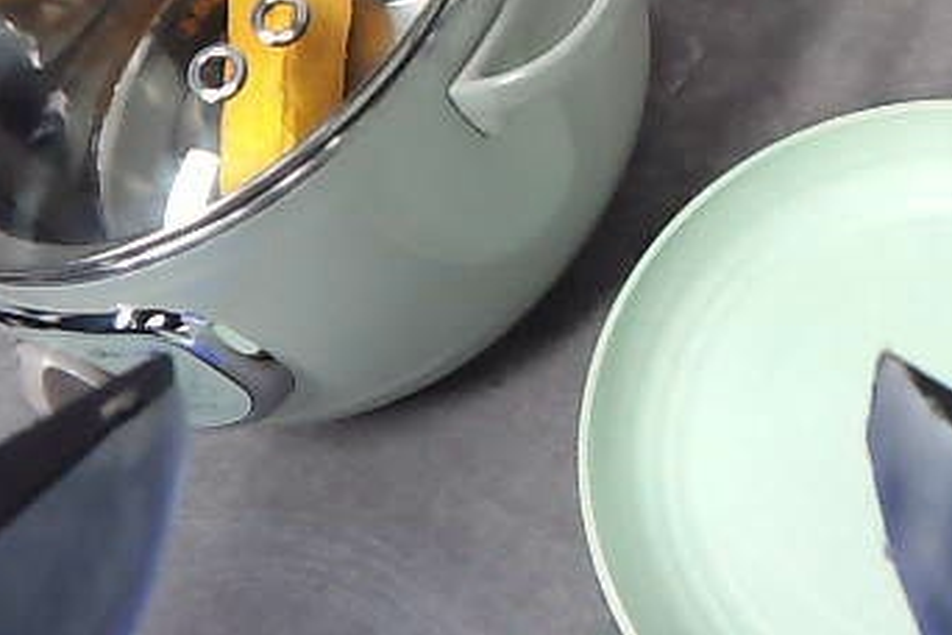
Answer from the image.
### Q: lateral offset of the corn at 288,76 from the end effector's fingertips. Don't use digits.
Eight centimetres left

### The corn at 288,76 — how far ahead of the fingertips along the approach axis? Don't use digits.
Twenty-eight centimetres

